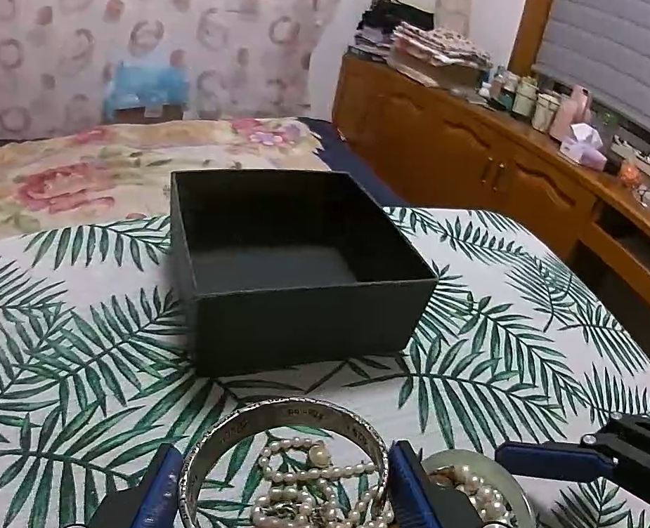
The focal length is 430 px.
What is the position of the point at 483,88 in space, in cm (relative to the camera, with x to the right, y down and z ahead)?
(68.1, -77.6, 167.6)

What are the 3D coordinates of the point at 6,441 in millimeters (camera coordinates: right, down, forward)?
(-150, 77, 149)

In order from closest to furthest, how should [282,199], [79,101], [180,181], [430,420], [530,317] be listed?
[430,420] → [180,181] → [282,199] → [530,317] → [79,101]

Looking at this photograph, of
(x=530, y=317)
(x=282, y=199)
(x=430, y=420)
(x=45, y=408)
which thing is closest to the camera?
(x=45, y=408)

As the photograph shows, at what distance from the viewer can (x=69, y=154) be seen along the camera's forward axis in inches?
41.76

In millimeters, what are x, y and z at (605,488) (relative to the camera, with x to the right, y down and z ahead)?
(183, 129, 204)

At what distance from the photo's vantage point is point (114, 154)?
109.2cm

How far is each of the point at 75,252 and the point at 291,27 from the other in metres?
2.004

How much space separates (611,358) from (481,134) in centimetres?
131.7

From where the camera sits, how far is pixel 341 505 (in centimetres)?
17.0

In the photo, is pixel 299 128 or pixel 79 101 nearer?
pixel 299 128

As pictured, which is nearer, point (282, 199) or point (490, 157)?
point (282, 199)

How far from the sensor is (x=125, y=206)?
34.66 inches

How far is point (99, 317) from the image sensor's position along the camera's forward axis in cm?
22.8

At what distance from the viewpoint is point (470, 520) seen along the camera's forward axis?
0.255 ft

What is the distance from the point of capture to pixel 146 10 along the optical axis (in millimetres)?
1595

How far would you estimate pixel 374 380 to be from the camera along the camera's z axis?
0.236 m

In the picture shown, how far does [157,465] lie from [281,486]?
92 mm

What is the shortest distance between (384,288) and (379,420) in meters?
0.069

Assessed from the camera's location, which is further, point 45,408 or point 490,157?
point 490,157

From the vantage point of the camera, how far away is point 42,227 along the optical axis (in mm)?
761

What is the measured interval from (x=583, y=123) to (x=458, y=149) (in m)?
0.501

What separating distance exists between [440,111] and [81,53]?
154.7cm
